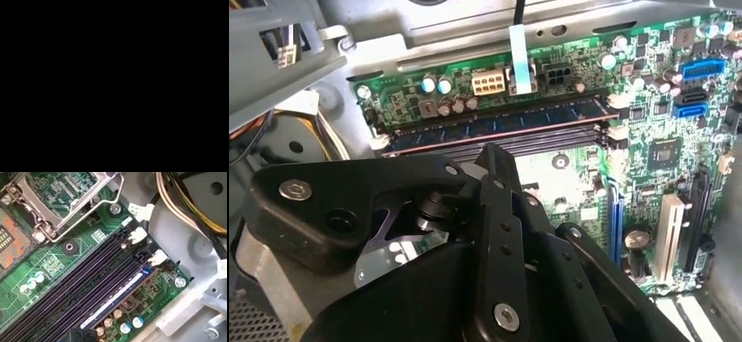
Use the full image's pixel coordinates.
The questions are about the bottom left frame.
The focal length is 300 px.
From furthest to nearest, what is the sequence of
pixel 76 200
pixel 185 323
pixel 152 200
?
pixel 185 323, pixel 152 200, pixel 76 200

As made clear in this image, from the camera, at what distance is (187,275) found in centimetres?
24.5

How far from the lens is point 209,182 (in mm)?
245

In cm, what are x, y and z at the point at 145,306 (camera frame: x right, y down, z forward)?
(2.3, 3.7, 23.1)

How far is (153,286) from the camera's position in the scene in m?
0.232

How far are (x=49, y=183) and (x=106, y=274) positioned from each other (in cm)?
7.7

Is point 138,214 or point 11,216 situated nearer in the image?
point 11,216

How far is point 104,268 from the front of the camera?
0.717 feet

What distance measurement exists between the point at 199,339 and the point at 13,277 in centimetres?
15.5

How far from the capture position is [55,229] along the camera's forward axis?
8.43 inches

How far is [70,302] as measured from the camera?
0.215 m

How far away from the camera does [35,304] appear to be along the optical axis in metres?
0.209

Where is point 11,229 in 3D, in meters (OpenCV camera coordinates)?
(-0.072, -0.019, 0.208)

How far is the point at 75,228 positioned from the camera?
218 mm

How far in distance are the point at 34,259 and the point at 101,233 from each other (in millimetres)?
52

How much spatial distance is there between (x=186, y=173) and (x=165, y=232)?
46 mm

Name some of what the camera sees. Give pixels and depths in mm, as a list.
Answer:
- ram (118,294): 202 mm
- open processor socket (59,186): 215 mm

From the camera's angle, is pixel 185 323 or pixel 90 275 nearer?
pixel 90 275
